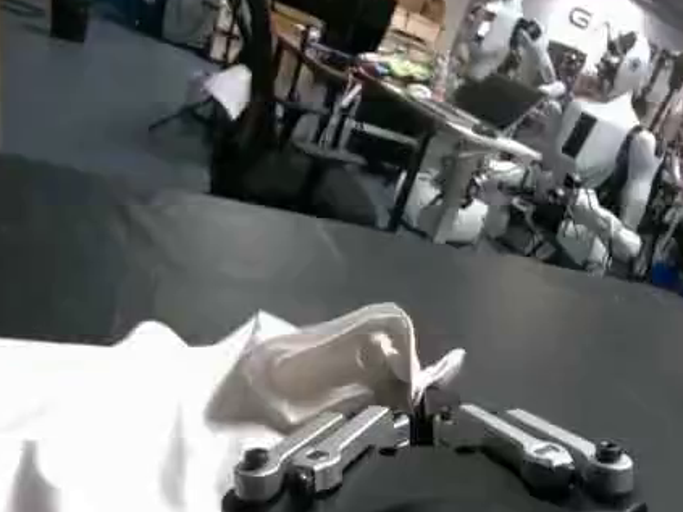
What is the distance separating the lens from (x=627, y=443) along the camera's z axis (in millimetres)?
389

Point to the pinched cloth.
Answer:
[347,362]

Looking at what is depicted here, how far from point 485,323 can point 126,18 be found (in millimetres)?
6581

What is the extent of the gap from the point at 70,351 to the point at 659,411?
1.529 feet

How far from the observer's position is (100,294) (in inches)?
14.55

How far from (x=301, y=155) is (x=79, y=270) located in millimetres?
1266

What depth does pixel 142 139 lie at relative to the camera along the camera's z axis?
3181 mm

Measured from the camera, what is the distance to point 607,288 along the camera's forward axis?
0.698 m

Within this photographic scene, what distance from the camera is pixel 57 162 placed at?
8.472 ft

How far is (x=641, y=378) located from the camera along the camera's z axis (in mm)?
492

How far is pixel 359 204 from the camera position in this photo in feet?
5.864

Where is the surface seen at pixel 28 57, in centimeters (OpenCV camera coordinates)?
(-215.6, -137.4, 392.9)

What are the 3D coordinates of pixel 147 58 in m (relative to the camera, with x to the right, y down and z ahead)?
(-1.739, -1.783, 5.046)

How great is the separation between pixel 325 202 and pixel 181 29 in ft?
15.850

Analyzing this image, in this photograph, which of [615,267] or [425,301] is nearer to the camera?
[425,301]

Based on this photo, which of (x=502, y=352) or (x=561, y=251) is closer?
(x=502, y=352)

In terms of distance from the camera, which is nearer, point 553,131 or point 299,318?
point 299,318

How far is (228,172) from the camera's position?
1.711 meters
